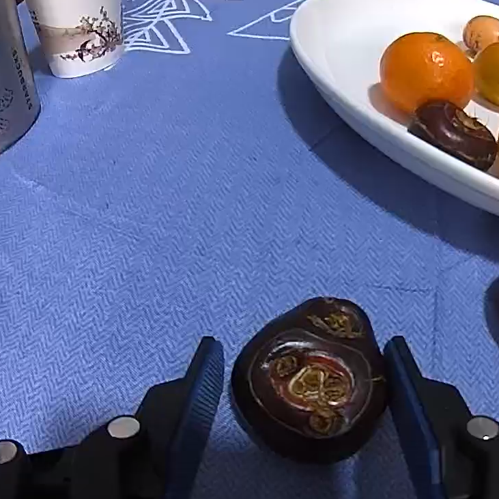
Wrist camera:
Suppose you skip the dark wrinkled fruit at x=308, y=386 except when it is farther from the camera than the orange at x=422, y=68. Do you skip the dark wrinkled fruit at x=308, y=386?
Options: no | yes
yes
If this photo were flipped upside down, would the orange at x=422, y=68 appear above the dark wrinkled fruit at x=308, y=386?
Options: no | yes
no
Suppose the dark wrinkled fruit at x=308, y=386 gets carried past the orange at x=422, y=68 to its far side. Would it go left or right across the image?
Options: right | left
right
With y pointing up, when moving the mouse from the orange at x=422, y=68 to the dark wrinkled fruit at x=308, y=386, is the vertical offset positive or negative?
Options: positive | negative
negative
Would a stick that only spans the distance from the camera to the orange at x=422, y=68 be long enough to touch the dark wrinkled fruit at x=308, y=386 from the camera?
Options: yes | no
yes
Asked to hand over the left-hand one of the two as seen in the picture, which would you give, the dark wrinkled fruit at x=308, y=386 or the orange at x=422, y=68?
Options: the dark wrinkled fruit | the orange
the dark wrinkled fruit
